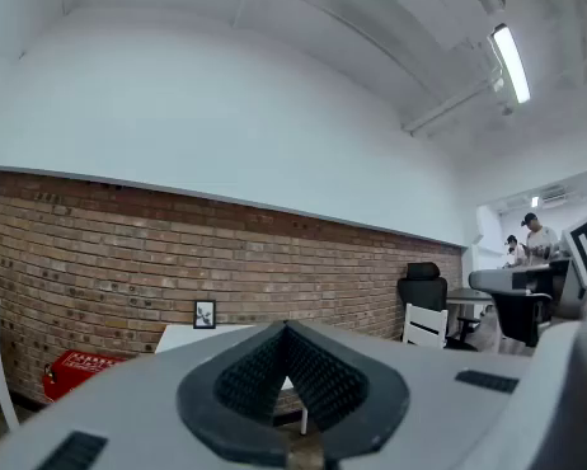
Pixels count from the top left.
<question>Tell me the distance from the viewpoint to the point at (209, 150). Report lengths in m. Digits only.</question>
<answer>0.905</answer>
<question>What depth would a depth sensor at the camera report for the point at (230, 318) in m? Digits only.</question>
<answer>0.976</answer>
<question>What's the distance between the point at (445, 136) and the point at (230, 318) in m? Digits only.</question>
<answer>3.827</answer>
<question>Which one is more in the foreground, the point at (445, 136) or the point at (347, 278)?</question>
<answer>point at (347, 278)</answer>
